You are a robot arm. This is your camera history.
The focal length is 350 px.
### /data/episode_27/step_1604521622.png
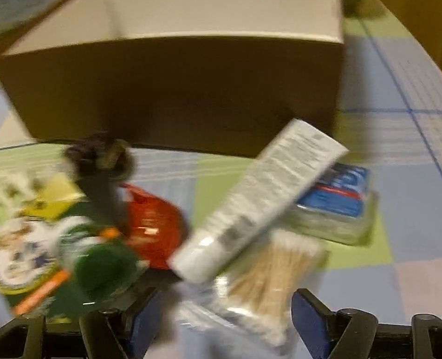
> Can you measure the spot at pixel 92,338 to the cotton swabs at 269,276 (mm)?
150 millimeters
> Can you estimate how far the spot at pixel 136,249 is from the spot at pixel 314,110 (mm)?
161 millimeters
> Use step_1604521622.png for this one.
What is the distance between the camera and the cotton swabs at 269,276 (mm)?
210 millimeters
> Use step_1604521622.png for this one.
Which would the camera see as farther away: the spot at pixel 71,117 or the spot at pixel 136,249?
the spot at pixel 71,117
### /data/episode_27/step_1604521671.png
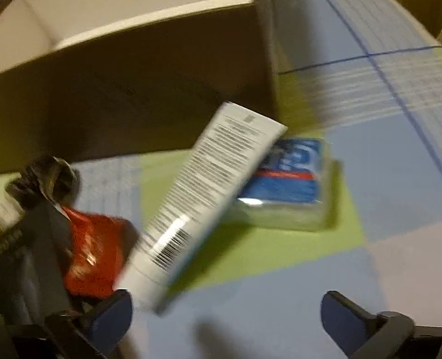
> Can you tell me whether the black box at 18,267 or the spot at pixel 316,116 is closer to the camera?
the black box at 18,267
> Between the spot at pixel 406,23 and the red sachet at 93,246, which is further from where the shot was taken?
the spot at pixel 406,23
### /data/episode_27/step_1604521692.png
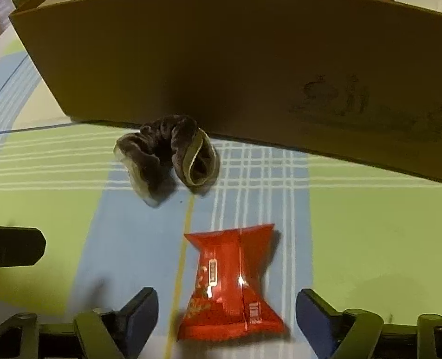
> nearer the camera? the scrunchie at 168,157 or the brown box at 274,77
the brown box
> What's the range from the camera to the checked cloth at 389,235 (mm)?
189 millimeters
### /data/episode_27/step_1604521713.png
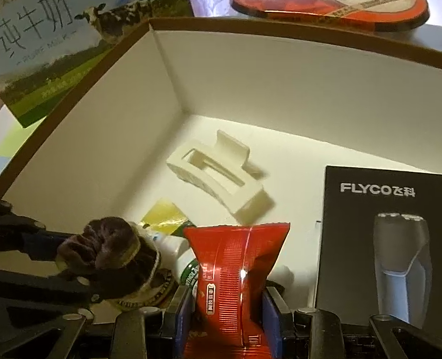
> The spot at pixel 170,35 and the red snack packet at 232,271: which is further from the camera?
the spot at pixel 170,35
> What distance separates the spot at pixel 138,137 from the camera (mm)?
309 millimeters
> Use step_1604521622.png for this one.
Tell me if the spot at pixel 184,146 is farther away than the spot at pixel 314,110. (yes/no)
yes
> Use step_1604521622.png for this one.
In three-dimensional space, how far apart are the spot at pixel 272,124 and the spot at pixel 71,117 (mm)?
198 millimeters
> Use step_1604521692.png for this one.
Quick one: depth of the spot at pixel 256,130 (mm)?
236 millimeters
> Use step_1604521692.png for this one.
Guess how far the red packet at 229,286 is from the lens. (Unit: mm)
159 millimeters
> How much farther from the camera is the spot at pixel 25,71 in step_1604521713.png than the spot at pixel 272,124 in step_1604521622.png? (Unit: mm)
94 millimeters
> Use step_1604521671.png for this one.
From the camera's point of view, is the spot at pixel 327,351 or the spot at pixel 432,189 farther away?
the spot at pixel 432,189
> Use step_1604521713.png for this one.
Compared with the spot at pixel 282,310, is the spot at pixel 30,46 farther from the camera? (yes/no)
yes
